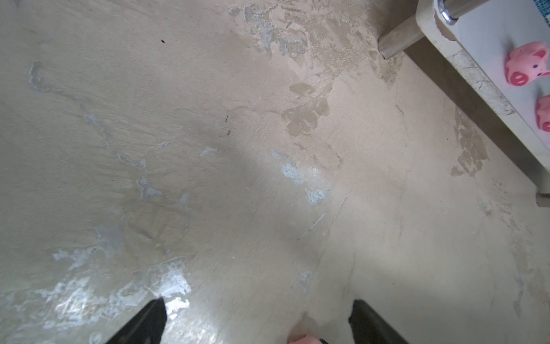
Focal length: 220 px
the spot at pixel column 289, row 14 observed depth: 21.0 centimeters
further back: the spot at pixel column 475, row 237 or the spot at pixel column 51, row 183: the spot at pixel column 475, row 237
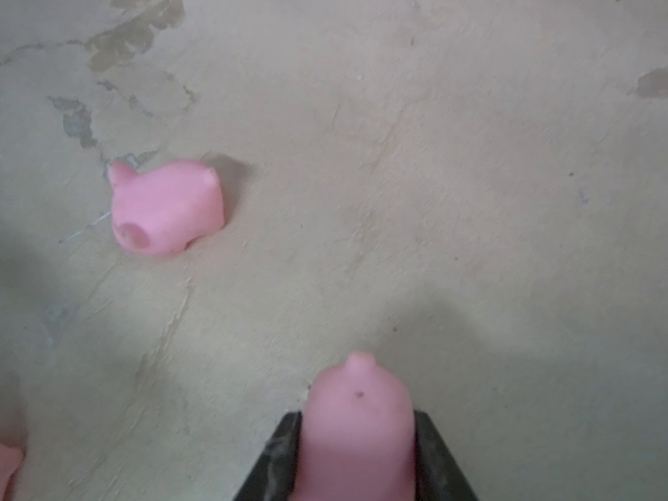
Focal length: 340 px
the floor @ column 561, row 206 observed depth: 13.1 centimeters
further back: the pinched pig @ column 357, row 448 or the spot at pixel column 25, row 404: the spot at pixel column 25, row 404
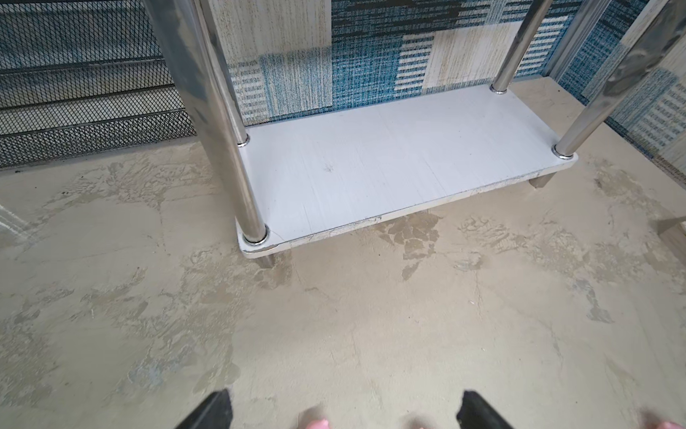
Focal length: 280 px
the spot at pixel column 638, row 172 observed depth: 50.5 centimeters
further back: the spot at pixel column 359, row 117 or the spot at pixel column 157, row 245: the spot at pixel column 359, row 117
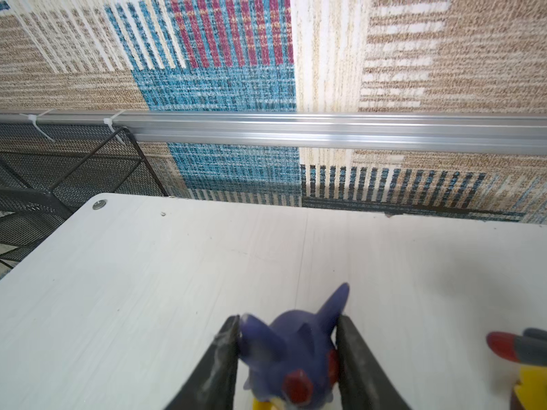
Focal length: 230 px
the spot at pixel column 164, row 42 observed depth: 27.1 centimeters
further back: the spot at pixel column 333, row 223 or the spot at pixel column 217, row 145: the spot at pixel column 217, row 145
